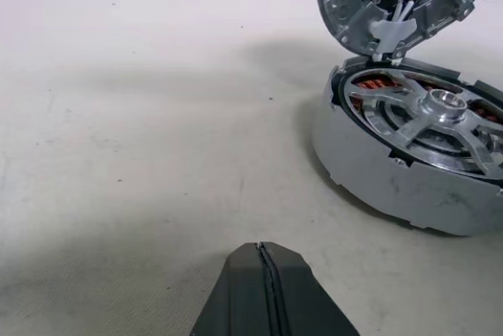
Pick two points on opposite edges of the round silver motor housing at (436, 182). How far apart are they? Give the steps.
True size: about 7.8 cm
Edges: (322, 100), (500, 228)
Apparent size = sqrt((500 - 322)^2 + (228 - 100)^2) = 219 px
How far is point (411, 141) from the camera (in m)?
0.128
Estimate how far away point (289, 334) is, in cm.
6.5
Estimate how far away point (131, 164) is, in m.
0.136
